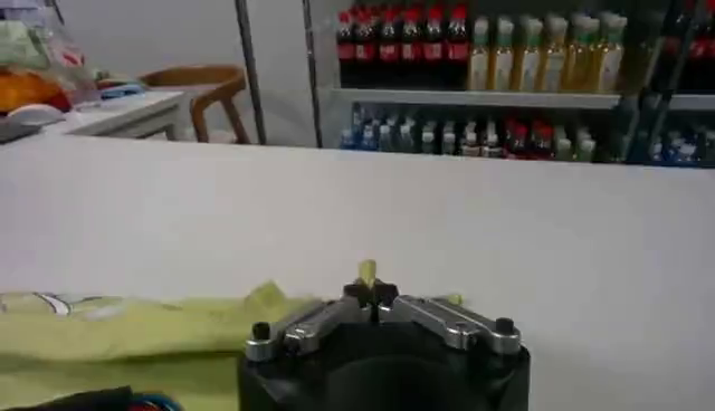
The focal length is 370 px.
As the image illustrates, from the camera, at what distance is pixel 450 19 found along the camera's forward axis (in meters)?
1.124

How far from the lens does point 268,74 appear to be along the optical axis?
6.352 feet

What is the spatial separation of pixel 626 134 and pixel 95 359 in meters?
1.250

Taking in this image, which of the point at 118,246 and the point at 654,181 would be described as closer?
the point at 118,246

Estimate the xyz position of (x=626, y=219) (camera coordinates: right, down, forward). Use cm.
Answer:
(27.1, 0.7, 37.6)

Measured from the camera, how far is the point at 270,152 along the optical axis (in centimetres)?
59.1

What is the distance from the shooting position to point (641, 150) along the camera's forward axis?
102.2 cm

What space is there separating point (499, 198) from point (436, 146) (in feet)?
2.976

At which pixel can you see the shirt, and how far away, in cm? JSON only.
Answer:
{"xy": [124, 336], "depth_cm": 26.7}

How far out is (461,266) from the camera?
324 mm

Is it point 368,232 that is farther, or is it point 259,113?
point 259,113

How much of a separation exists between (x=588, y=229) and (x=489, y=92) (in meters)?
0.889

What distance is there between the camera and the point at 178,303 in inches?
11.86

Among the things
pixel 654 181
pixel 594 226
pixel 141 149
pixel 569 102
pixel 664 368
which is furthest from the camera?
pixel 569 102

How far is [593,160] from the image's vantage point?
1.191m

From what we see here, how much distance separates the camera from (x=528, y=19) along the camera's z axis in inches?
42.84

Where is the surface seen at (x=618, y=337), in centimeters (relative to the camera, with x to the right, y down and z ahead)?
(17.5, 8.5, 25.0)

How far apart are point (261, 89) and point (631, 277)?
199.0 cm
